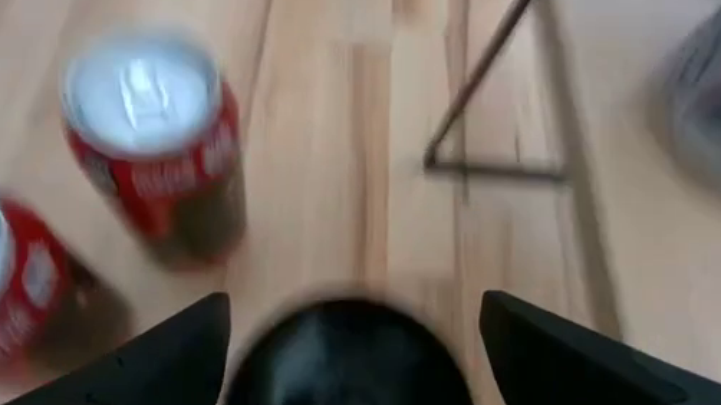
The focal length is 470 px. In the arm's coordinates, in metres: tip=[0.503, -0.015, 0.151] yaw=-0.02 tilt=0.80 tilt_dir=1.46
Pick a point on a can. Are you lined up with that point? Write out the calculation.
Can: pixel (150, 104)
Where the gripper would land if lowered straight down: (309, 386)
Offset right in the image ≈ -0.067 m
Offset up in the image ≈ 0.080 m
Image right, in the arm's axes = (cos(yaw), sin(yaw)) = (cos(-0.02), sin(-0.02)) = (1.000, -0.020)
Image up, in the arm's axes = (-sin(yaw), cos(yaw)) = (0.020, 1.000)
Move = offset right × image right + offset up × image up = -0.067 × (1.000, -0.020) + 0.080 × (0.020, 1.000) = (-0.065, 0.081) m
Goal = tip + move = (0.503, -0.015) + (-0.065, 0.081) = (0.438, 0.066) m
Distance to move = √((-0.065)² + 0.081²) = 0.104 m
Lined up (within 0.02 m)? 0.104 ≥ 0.02, so no
